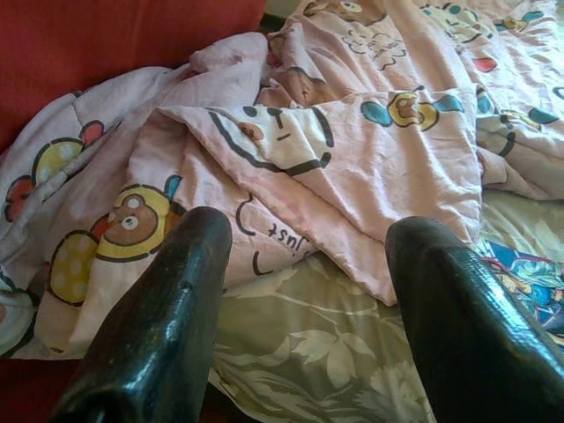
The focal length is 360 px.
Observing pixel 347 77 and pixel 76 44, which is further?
pixel 347 77

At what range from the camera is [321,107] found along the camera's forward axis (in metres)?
0.479

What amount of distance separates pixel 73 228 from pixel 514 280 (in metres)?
0.481

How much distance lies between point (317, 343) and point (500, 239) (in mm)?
287

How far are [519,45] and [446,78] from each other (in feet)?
1.284

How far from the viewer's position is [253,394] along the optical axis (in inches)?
17.09

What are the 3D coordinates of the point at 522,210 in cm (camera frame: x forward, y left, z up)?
(51.2, -34.5, 0.9)

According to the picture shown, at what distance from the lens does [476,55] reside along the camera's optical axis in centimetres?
79.7

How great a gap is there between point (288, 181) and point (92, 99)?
0.782ft

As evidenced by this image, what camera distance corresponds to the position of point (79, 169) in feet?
1.224

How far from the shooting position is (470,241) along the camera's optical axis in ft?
1.226

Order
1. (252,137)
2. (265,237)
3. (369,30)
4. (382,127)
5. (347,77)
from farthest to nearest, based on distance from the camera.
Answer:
(369,30), (347,77), (382,127), (252,137), (265,237)

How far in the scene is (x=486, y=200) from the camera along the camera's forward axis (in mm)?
507

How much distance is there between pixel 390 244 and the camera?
0.332 feet

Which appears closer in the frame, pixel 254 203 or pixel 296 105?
pixel 254 203

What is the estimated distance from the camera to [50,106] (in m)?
0.380

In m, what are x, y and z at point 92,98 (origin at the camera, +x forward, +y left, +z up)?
(0.400, 0.214, 0.133)

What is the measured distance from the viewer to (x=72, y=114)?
379 mm

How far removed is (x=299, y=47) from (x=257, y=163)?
0.331 meters

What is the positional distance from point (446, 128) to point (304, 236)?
0.814 feet

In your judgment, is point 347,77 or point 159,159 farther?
point 347,77

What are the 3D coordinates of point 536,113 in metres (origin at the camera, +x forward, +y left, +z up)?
(0.672, -0.482, 0.197)

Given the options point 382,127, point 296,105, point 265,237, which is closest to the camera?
point 265,237
